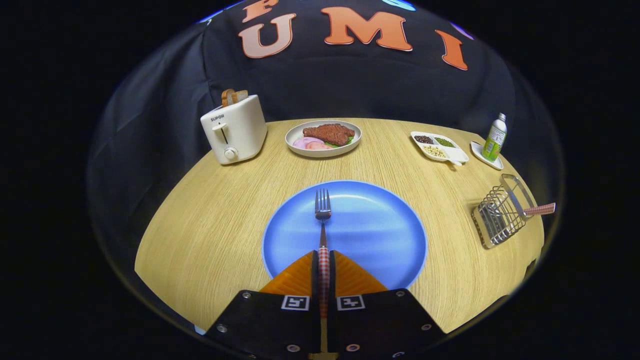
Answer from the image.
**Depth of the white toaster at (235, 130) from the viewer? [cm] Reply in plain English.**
From the lens, the white toaster at (235, 130) is about 31.7 centimetres away.

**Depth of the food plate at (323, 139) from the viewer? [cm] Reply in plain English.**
From the lens, the food plate at (323, 139) is about 41.0 centimetres away.

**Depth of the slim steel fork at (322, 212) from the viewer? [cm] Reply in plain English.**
From the lens, the slim steel fork at (322, 212) is about 21.3 centimetres away.

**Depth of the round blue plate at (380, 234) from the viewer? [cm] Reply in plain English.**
From the lens, the round blue plate at (380, 234) is about 20.4 centimetres away.

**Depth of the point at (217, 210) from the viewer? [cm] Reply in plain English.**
From the lens, the point at (217, 210) is about 26.9 centimetres away.

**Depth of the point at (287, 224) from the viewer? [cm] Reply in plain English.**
From the lens, the point at (287, 224) is about 22.2 centimetres away.

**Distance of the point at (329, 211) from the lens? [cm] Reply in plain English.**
The picture puts the point at (329, 211) at a depth of 21.3 centimetres.

